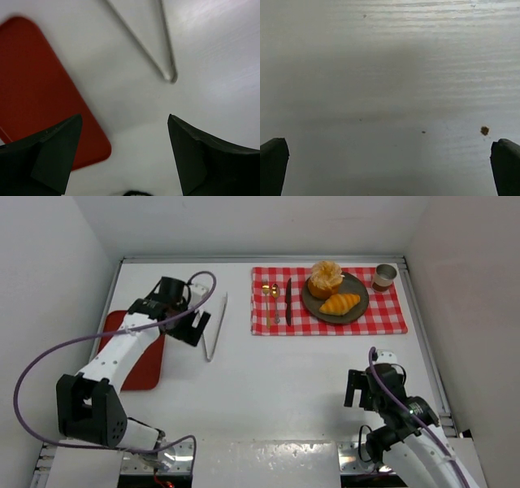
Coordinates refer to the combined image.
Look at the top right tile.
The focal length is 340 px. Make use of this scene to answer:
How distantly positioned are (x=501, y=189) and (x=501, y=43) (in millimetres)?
108

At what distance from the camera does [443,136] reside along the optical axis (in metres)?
0.226

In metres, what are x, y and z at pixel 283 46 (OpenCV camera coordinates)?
(-0.068, -0.033, 0.219)

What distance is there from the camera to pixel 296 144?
0.756 ft

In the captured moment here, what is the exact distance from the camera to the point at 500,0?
0.210m

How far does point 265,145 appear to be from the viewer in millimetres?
132

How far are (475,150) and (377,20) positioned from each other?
0.106 meters

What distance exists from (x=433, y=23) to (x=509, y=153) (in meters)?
0.111

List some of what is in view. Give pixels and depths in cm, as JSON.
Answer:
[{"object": "table", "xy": [389, 143], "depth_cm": 22.8}]

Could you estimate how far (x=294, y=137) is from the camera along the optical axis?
23.0 centimetres

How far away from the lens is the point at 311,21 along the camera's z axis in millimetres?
216

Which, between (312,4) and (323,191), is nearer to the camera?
(312,4)

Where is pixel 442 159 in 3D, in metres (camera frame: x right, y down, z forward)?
(0.035, 0.041, 0.229)

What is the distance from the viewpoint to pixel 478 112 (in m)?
0.222

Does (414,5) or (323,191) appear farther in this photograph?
(323,191)

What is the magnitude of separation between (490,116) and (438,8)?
7.7cm

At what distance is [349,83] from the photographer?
0.222m
